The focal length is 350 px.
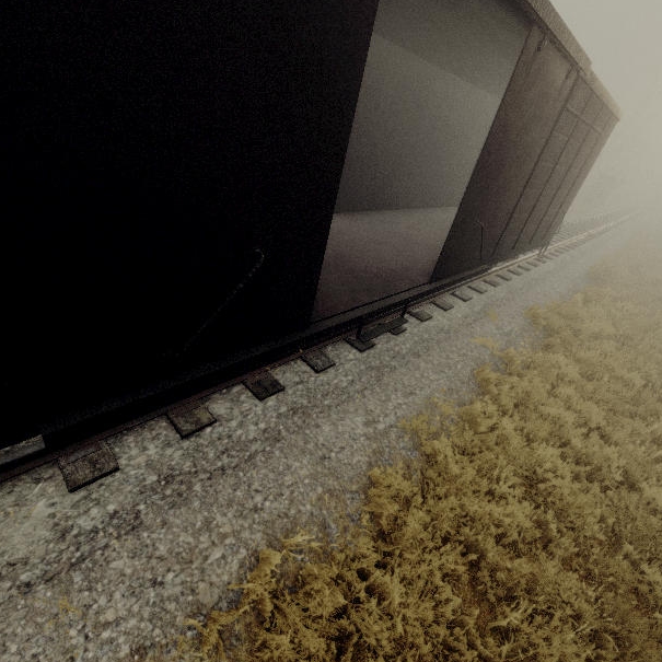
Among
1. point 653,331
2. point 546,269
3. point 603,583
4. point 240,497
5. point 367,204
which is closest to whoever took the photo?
point 240,497

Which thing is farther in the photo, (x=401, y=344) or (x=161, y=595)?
(x=401, y=344)

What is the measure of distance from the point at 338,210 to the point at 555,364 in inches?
237

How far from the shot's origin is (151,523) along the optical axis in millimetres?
3250

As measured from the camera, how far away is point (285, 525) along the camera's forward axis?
3524 mm

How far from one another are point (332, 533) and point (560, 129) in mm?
7825

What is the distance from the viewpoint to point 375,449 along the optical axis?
15.0 ft

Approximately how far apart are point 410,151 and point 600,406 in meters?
7.27

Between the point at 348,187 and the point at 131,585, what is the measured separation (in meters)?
7.84

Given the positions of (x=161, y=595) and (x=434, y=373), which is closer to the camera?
(x=161, y=595)

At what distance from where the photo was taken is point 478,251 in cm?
668

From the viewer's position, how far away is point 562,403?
20.9 ft

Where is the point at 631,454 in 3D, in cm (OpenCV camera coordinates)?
(469, 193, 548)

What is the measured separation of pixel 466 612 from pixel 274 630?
6.16ft

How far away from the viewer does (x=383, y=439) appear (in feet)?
15.5

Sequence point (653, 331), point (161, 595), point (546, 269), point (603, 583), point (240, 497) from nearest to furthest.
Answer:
point (161, 595), point (240, 497), point (603, 583), point (653, 331), point (546, 269)

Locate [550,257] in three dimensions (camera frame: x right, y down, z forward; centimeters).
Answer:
(912, -304, 1449)

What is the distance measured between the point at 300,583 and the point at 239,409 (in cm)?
195

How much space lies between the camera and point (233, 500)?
3.58m

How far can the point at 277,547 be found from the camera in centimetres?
338

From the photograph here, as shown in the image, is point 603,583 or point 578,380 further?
point 578,380

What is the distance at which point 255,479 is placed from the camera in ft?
12.5

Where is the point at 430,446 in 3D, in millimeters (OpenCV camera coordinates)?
(1349, 1574, 4765)
